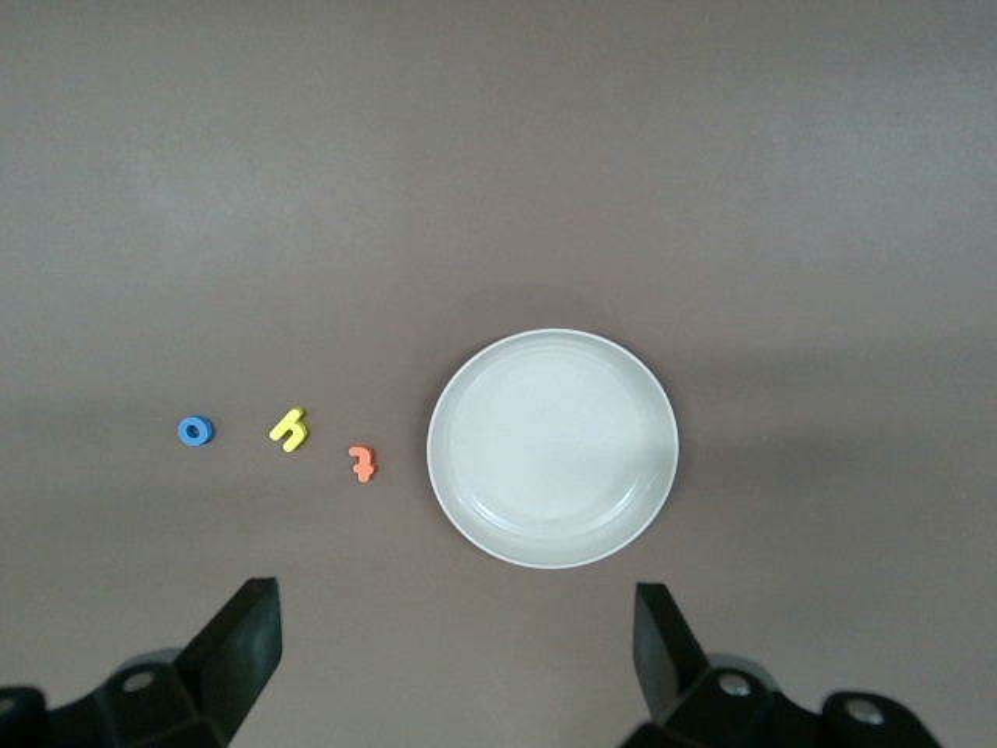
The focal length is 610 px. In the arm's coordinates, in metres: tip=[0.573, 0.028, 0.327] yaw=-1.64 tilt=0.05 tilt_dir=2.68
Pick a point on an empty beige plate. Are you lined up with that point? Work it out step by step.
Empty beige plate: pixel (553, 446)
Where the gripper would land: (492, 384)
Error right in the image ≈ 0.049 m
Error up in the image ≈ -0.053 m
Image right, in the arm's axes = (cos(yaw), sin(yaw)) = (cos(-1.64), sin(-1.64)) = (-0.069, -0.998)
Image up, in the arm's axes = (-sin(yaw), cos(yaw)) = (0.998, -0.069)
Move = error right × image right + error up × image up = 0.049 × (-0.069, -0.998) + (-0.053) × (0.998, -0.069) = (-0.056, -0.045) m
Target = tip + move = (0.573, 0.028) + (-0.056, -0.045) = (0.517, -0.017) m
Distance to move = √((-0.056)² + (-0.045)²) = 0.072 m
Lined up (within 0.02 m)? 0.072 ≥ 0.02, so no
